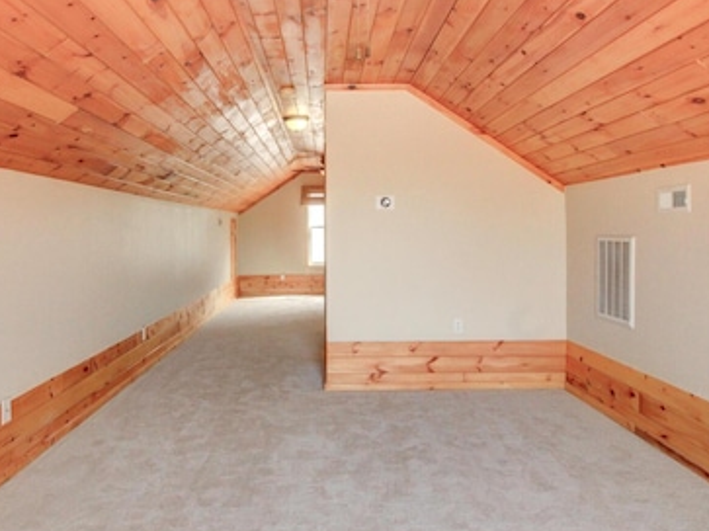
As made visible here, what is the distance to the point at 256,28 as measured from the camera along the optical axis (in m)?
2.58

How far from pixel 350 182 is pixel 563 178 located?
1.57 m

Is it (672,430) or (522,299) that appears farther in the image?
(522,299)

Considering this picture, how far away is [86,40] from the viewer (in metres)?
1.88

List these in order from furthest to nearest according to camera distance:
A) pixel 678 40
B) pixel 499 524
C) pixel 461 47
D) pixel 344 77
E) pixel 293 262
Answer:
1. pixel 293 262
2. pixel 344 77
3. pixel 461 47
4. pixel 499 524
5. pixel 678 40

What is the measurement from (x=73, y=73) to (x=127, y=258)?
258 cm

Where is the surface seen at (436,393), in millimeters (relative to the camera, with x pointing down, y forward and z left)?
(960, 4147, -601)

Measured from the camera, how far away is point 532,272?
4270mm

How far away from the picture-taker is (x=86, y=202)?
3.64 metres

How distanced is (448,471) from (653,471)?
1025 mm

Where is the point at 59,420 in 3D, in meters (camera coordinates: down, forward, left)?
(0.94, 3.17, 1.80)

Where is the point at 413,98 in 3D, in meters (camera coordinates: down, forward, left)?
(-1.26, 4.08, -0.43)

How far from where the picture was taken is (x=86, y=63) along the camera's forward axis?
6.71ft

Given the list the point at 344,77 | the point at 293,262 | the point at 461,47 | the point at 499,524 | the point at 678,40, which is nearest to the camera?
the point at 678,40

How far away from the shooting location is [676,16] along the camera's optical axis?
1.87 metres

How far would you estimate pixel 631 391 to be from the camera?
136 inches

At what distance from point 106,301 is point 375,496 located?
101 inches

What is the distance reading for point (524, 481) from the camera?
108 inches

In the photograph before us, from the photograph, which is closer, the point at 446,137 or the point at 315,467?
the point at 315,467

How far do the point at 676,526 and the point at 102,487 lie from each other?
2559 mm

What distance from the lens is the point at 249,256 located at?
32.9 ft

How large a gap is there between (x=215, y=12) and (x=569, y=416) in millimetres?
3203

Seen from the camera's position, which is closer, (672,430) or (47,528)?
(47,528)
